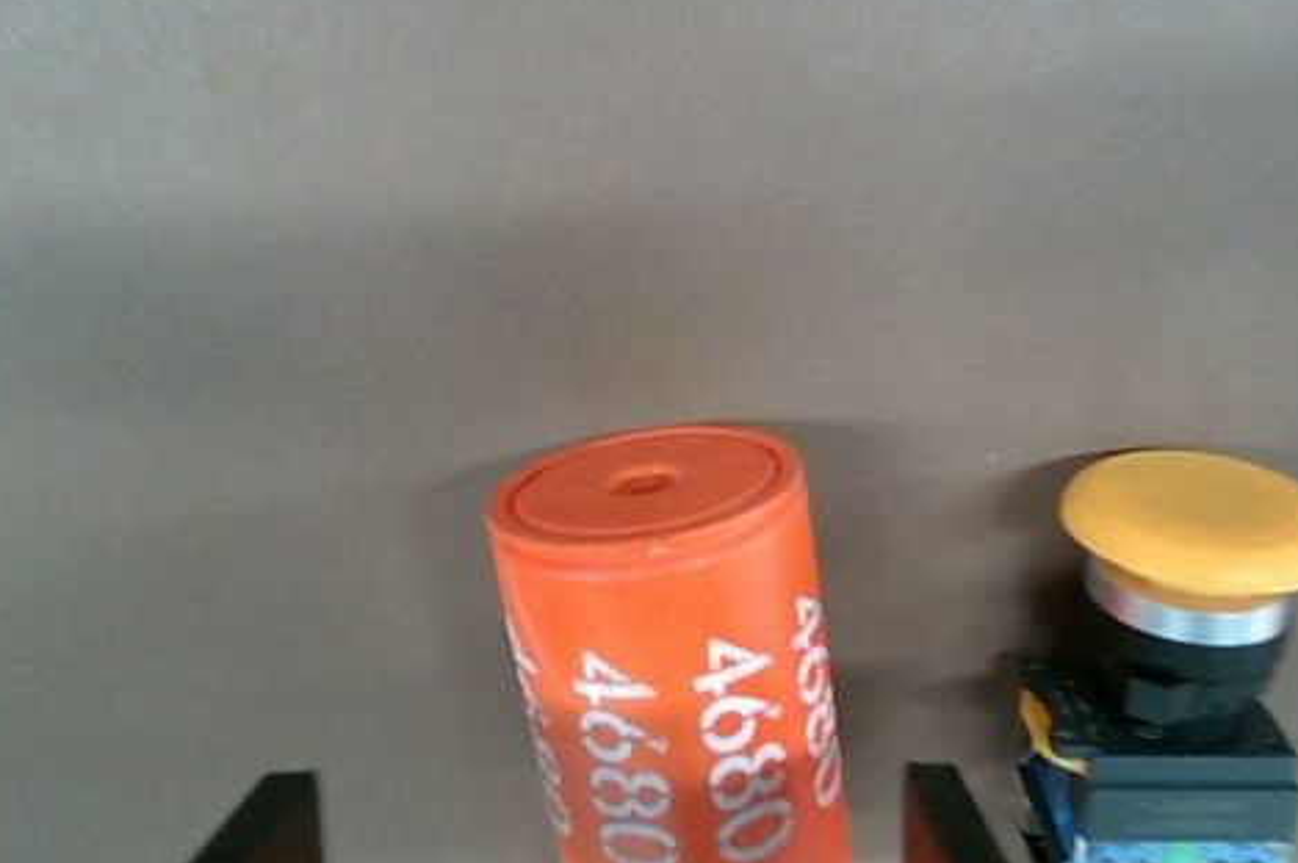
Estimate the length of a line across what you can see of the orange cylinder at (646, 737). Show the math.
True size ~ 4.3 cm
Edges: (538, 753), (833, 711)
Apparent size = sqrt((833 - 538)**2 + (753 - 711)**2) = 298 px
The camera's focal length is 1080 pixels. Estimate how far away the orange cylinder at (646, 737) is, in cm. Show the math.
Depth = focal length * true size / apparent size = 1080 * 4.3 / 298 = 15.6 cm
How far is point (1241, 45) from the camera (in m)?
0.155
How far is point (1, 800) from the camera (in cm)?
19.7
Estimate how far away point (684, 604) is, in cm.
14.0
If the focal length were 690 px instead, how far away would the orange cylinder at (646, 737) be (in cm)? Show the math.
Depth = focal length * true size / apparent size = 690 * 4.3 / 298 = 10.0 cm
